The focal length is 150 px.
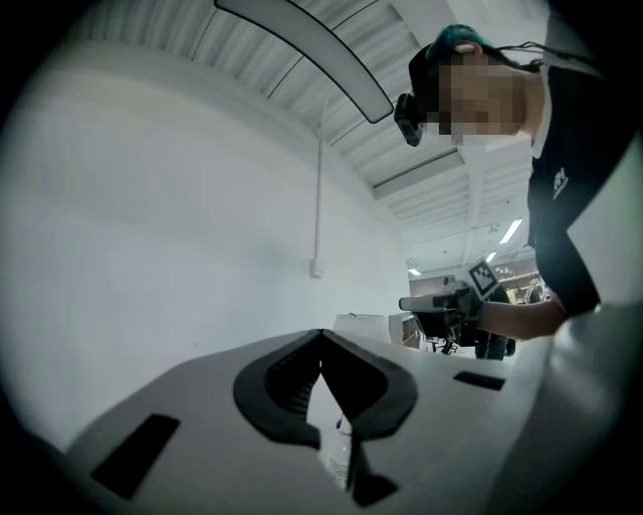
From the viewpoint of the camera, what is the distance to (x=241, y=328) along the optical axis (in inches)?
19.55

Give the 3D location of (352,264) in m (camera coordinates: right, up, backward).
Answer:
(0.234, -0.055, -1.083)

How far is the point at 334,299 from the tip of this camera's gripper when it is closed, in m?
0.795

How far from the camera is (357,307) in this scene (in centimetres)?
102.5

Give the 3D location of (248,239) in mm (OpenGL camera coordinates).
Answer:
(-294, 69, -589)

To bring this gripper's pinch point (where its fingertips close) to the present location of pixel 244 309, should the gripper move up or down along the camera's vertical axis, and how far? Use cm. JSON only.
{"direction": "down", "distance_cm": 14.6}

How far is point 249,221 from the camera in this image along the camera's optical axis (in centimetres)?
60.6

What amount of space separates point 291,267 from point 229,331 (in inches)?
15.05

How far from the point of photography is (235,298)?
50.8 cm

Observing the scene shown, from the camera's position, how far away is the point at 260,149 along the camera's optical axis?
70.5 cm

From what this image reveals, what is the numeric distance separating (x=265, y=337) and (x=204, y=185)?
65.8 cm

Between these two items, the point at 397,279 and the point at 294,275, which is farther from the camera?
the point at 397,279

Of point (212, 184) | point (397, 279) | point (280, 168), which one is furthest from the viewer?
point (397, 279)

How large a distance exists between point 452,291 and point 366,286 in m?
0.978

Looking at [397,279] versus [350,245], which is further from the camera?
[397,279]

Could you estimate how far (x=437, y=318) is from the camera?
0.744 feet

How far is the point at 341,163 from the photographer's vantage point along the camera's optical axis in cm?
133.9

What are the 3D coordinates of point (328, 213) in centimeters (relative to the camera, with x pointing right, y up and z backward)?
(5.5, 29.0, -100.2)

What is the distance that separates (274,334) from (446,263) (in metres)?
5.751

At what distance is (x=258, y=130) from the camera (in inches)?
28.12

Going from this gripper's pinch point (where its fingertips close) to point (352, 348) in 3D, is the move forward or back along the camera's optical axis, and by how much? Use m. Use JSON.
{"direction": "back", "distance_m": 0.033}

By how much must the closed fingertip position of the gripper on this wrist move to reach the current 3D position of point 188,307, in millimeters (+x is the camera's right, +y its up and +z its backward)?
(-436, -112, -278)

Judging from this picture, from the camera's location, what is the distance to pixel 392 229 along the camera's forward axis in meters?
1.993

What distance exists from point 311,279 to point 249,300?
33.9 cm

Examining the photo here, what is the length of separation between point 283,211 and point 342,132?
1.059 m

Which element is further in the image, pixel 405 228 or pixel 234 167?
pixel 405 228

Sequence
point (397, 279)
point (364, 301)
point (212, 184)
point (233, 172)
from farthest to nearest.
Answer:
point (397, 279)
point (364, 301)
point (233, 172)
point (212, 184)
